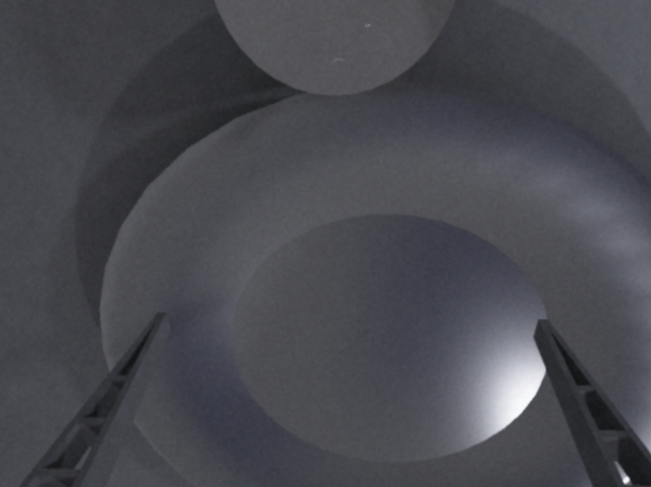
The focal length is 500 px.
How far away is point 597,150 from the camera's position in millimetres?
158

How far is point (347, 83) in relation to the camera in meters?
0.13

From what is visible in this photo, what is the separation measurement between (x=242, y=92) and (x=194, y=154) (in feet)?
0.10

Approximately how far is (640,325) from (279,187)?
150 mm

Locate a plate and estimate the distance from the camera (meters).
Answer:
(401,314), 0.216 meters

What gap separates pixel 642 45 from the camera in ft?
0.53

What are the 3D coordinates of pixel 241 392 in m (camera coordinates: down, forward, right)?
(0.074, 0.247, -0.041)

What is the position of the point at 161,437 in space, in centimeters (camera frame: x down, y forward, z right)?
(9.6, 24.7, -8.1)

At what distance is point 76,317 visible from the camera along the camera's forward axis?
24.1cm

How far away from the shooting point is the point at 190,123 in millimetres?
190

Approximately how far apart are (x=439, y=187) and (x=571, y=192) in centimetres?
4.5

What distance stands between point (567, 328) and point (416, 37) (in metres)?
0.14

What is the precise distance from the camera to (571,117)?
17.4cm

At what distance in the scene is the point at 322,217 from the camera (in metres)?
0.20

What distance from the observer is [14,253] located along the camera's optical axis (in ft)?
0.74
